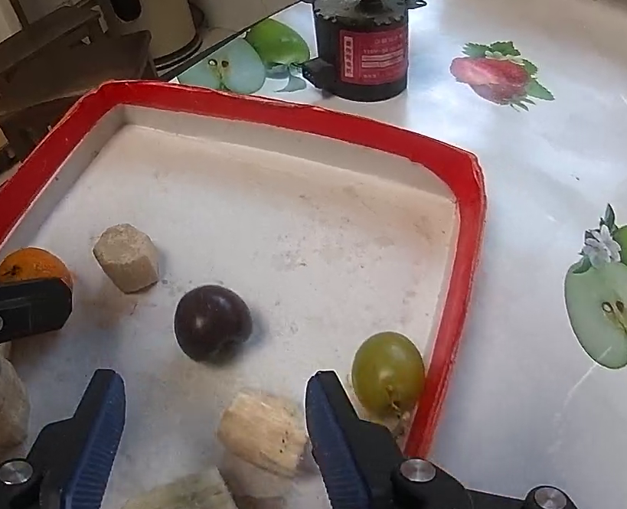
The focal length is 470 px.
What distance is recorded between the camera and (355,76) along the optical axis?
0.867 feet

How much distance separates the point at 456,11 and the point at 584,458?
34.6 centimetres

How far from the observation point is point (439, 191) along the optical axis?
0.214m

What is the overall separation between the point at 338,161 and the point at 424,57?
0.467 feet

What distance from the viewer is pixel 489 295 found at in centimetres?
19.0

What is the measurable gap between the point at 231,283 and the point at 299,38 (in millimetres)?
200

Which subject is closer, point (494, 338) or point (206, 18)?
point (494, 338)

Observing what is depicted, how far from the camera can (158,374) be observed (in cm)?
16.7

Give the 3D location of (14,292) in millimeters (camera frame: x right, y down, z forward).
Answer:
(-91, 12, 123)

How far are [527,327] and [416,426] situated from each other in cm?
7.3

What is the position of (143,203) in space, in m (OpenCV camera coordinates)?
(-0.082, -0.025, 0.217)

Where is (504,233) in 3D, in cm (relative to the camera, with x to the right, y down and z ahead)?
(9.1, -1.0, 21.0)

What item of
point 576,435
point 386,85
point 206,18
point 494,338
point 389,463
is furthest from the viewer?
point 206,18

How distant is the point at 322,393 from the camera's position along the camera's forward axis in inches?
4.37

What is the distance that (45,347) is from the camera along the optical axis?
6.78 inches

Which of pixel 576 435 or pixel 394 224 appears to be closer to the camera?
pixel 576 435

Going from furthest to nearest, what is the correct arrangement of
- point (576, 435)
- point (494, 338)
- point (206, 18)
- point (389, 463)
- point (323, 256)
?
point (206, 18) → point (323, 256) → point (494, 338) → point (576, 435) → point (389, 463)

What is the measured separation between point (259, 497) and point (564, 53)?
0.366 m

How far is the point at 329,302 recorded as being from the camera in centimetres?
18.6

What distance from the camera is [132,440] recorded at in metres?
0.151

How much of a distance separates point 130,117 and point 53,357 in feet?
0.479

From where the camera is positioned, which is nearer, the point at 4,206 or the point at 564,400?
the point at 564,400

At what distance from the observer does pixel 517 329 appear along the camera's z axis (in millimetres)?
180
